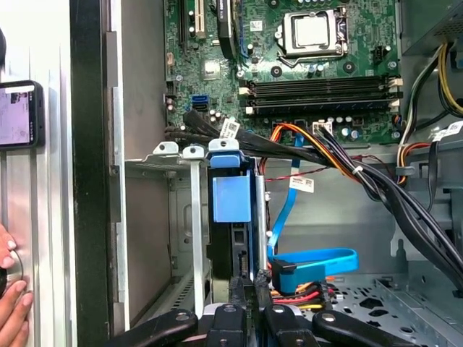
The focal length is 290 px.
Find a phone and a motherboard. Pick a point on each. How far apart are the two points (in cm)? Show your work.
Phone: pixel (22, 97), depth ≈ 33.2 cm
Motherboard: pixel (311, 64), depth ≈ 29.8 cm
Gap in the image plane ≈ 33.0 cm
Depth gap = 33.2 − 29.8 = 3.4 cm
Total distance = √(gap in the image plane² + depth gap²) = √(33.0² + 3.4²) = 33.2 cm
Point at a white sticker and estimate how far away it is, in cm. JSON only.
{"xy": [301, 183], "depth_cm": 25.8}
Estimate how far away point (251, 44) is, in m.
0.302
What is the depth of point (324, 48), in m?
0.294
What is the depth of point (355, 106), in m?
0.276
